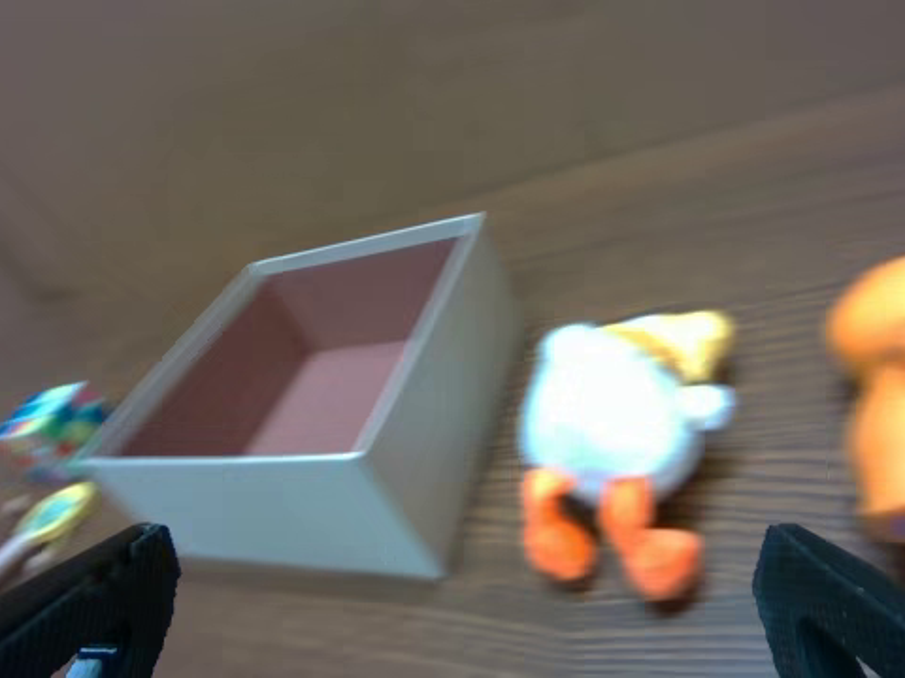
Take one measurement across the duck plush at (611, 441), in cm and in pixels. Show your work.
Actual size ~ 7.5 cm
Opposite edges: (522, 425), (698, 458)
Size in the image = sqrt((698 - 522)**2 + (458 - 425)**2) = 179 px
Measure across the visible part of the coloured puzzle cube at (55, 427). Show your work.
Actual size ~ 8.0 cm
Opposite edges: (23, 467), (87, 389)
Size in the image = sqrt((87 - 23)**2 + (467 - 389)**2) = 101 px
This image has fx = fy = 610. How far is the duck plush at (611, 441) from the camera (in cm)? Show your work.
Distance = focal length * actual size / size in the image = 610 * 7.5 / 179 = 25.6 cm
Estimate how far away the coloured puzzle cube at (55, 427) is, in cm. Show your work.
Distance = focal length * actual size / size in the image = 610 * 8.0 / 101 = 48.3 cm
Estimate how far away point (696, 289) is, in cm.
38.5
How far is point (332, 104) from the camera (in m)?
0.627
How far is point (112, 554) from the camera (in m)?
0.080
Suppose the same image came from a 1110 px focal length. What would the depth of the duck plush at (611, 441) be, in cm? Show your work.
Distance = focal length * actual size / size in the image = 1110 * 7.5 / 179 = 46.5 cm
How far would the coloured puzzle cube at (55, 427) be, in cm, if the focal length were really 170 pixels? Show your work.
Distance = focal length * actual size / size in the image = 170 * 8.0 / 101 = 13.5 cm
